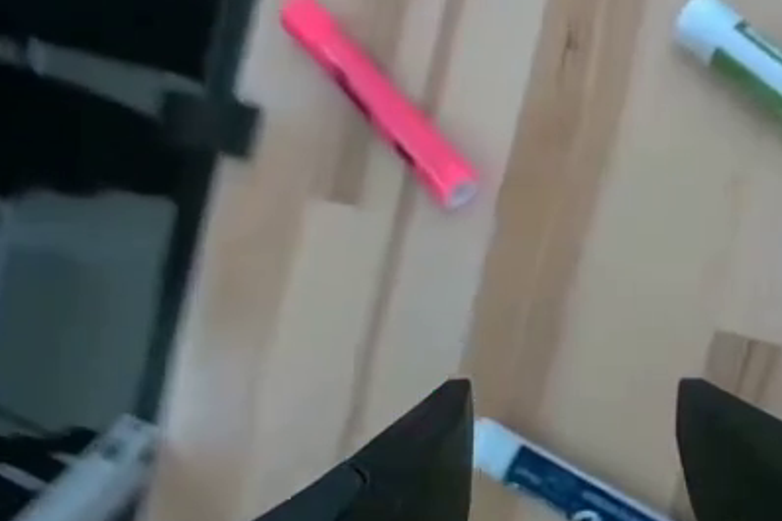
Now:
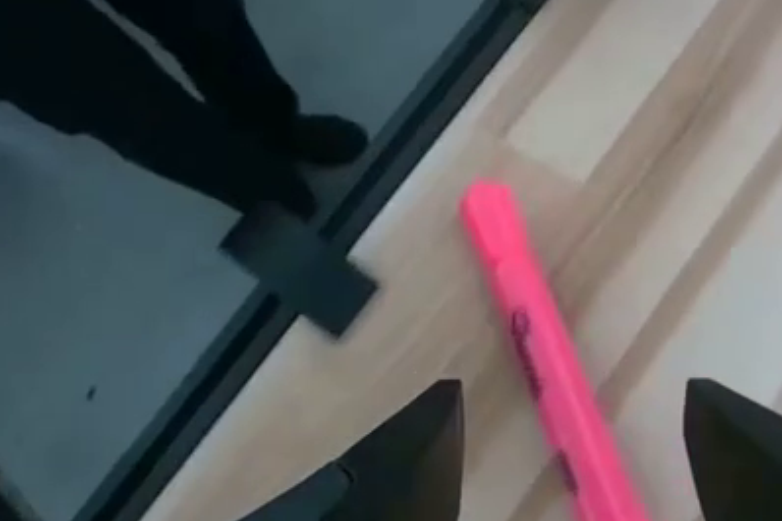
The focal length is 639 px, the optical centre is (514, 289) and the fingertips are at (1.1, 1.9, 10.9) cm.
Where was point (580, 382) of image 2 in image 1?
[395, 96]
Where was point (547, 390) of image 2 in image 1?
[375, 110]
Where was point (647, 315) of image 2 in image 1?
[434, 37]
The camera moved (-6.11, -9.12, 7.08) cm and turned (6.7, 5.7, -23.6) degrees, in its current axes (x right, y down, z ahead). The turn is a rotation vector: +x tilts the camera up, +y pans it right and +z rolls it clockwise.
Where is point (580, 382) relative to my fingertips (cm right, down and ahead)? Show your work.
Match in image 1: (395, 96)
Lens distortion: small
With the camera's turn undone = (395, 96) rotated by (-6.7, -5.7, 23.6) degrees = (406, 127)
Disparity in y = 127 − 382 = -255 px
Pixels from centre = 127 − 289 = -162 px
Depth = (focal length × move down − pixels from centre × move ahead) ÷ disparity = (639 × (-9.12) − (-162) × 7.08) ÷ (-255) = (-5827.68 − (-1146.96)) ÷ (-255) = -4680.72 ÷ (-255) = 18.4 cm
Right of the camera = (x − centre x) × depth ÷ focal length = (580 − 514) × 18.4 ÷ 639 = 1.9 cm
Down from the camera = (y − centre y) × depth ÷ focal length = (382 − 289) × 18.4 ÷ 639 = 2.7 cm
From the fingertips = (right, down, depth) − fingertips = (1.9, 2.7, 18.4) − (1.1, 1.9, 10.9) = (0.8, 0.8, 7.5) cm
Would closing now pinch that exact spot? no
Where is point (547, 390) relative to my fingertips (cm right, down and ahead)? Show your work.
Match in image 1: (375, 110)
Lens distortion: small
With the camera's turn undone = (375, 110) rotated by (-6.7, -5.7, 23.6) degrees = (382, 131)
Disparity in y = 131 − 390 = -259 px
Pixels from centre = 131 − 289 = -158 px
Depth = (focal length × move down − pixels from centre × move ahead) ÷ disparity = (639 × (-9.12) − (-158) × 7.08) ÷ (-259) = (-5827.68 − (-1118.64)) ÷ (-259) = -4709.04 ÷ (-259) = 18.2 cm
Right of the camera = (x − centre x) × depth ÷ focal length = (547 − 514) × 18.2 ÷ 639 = 0.9 cm
Down from the camera = (y − centre y) × depth ÷ focal length = (390 − 289) × 18.2 ÷ 639 = 2.9 cm
From the fingertips = (right, down, depth) − fingertips = (0.9, 2.9, 18.2) − (1.1, 1.9, 10.9) = (-0.2, 1.0, 7.3) cm
Would closing now pinch that exact spot? no
